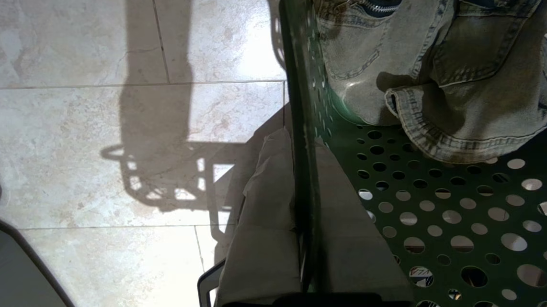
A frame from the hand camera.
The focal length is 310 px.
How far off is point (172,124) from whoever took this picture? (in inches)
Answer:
24.1in
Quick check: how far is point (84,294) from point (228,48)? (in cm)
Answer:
81.7cm
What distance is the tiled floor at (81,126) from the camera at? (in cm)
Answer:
60.3cm
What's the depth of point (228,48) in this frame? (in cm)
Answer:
54.7cm
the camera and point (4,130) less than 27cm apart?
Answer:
nope
